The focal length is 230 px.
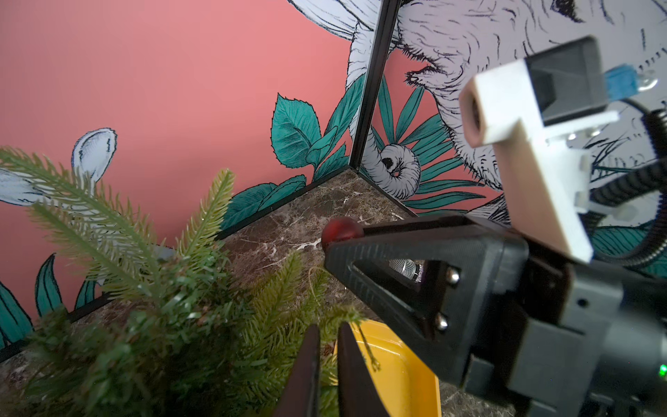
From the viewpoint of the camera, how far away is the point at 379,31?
1.901ft

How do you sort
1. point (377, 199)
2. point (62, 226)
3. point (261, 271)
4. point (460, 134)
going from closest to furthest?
point (62, 226) → point (261, 271) → point (460, 134) → point (377, 199)

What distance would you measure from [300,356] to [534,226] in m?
0.109

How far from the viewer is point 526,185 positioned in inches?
3.97

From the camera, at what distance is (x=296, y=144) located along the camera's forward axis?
1.994 ft

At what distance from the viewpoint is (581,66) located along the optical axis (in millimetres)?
86

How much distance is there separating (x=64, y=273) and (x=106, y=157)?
0.674 feet

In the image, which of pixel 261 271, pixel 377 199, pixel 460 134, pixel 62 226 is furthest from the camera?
pixel 377 199

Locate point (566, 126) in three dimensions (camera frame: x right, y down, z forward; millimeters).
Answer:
(91, -27, 89)

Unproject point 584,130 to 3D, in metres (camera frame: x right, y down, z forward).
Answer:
(0.098, -0.026, 0.089)

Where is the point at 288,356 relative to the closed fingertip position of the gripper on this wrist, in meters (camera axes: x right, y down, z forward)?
(-0.024, 0.038, 0.048)

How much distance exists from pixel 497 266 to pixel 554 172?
40 mm

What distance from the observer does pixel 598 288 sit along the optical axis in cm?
7.6

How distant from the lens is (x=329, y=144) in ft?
2.294

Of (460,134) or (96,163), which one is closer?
(96,163)

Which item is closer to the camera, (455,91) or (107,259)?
(107,259)

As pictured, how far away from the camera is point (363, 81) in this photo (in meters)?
0.651

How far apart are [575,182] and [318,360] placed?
0.114 m

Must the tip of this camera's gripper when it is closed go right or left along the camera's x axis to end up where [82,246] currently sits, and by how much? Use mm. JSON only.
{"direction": "left", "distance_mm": 135}

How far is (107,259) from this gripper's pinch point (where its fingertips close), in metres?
0.132

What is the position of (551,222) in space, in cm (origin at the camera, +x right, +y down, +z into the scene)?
(8.8, 0.8, 9.1)

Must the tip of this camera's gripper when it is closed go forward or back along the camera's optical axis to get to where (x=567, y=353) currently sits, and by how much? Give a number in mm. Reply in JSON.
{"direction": "back", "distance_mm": 19}

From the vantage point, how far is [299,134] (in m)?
0.598

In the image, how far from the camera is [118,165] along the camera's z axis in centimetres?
36.7

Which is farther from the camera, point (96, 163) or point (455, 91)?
point (455, 91)

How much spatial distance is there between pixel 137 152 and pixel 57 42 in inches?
5.70

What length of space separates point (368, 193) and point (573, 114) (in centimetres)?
63.9
